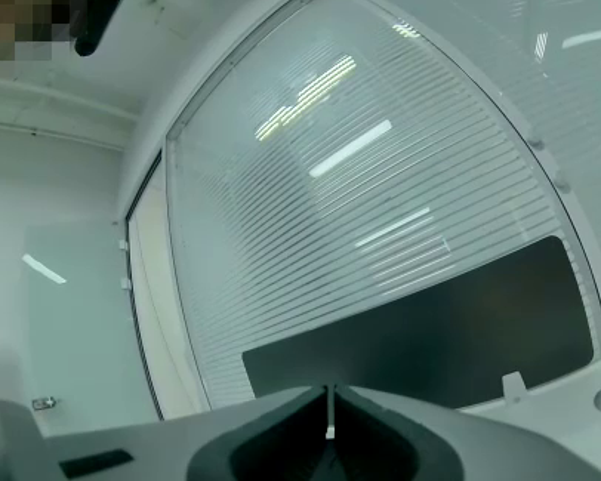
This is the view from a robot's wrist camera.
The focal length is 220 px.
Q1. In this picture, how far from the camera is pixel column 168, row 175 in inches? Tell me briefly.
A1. It's 46.5 in away.

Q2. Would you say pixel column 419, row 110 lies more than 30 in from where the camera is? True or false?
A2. False.

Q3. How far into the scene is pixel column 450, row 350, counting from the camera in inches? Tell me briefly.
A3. It's about 12.0 in away.

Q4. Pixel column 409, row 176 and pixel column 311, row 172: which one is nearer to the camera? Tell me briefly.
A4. Pixel column 409, row 176, by the look of it.

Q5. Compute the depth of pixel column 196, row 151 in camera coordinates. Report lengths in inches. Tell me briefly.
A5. Pixel column 196, row 151 sits about 41.2 in away.

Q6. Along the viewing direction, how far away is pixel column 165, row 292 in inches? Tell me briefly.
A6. That's 48.4 in.

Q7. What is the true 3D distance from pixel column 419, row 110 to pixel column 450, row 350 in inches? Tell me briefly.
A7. The distance is about 19.9 in.

